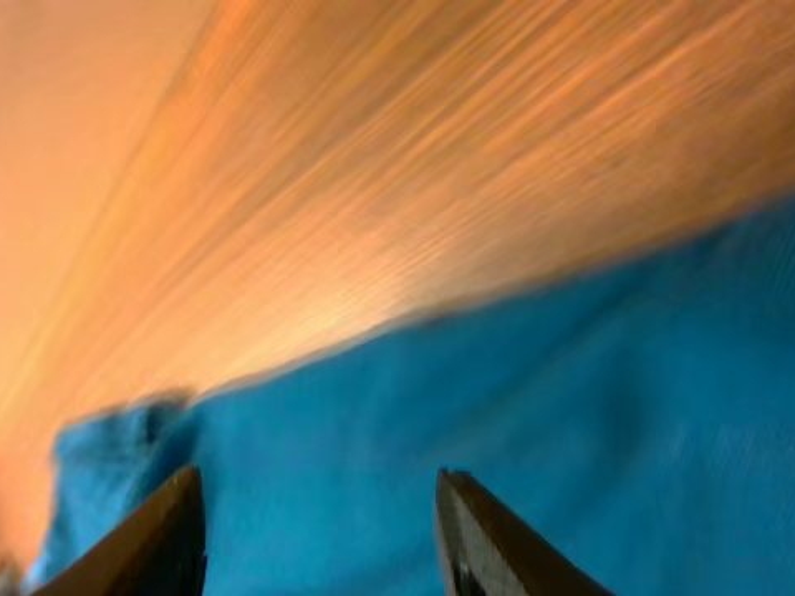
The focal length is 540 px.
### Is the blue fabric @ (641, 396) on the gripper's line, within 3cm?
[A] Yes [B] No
[B]

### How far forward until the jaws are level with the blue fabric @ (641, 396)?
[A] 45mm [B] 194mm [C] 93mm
[A]

